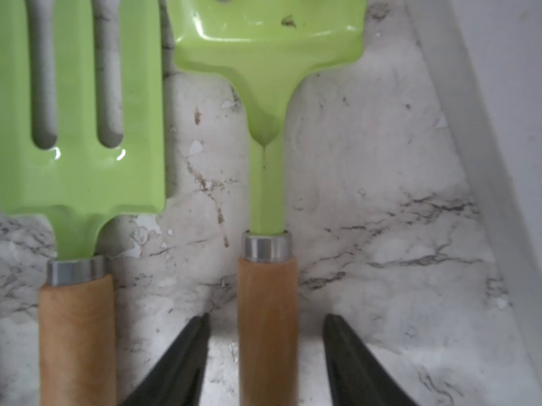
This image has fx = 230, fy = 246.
Q: How far does point (216, 167) lie from the point of view of this shot? Roughly is fine.
A: Approx. 95 mm
Q: How far does point (168, 74) lie from the point of view of this shot? Roughly is fine.
A: Approx. 92 mm
Q: How far does point (355, 340) lie from the point of view of this shot? Roughly is fine.
A: Approx. 79 mm
Q: How far does point (259, 378) lie from the point of view of this shot? Roughly is fine.
A: Approx. 80 mm
Q: How far does point (381, 111) lie from the point of view of this shot? Roughly is fine.
A: Approx. 96 mm
Q: How far does point (78, 182) lie from the point of view of this shot? Roughly is fine.
A: Approx. 90 mm
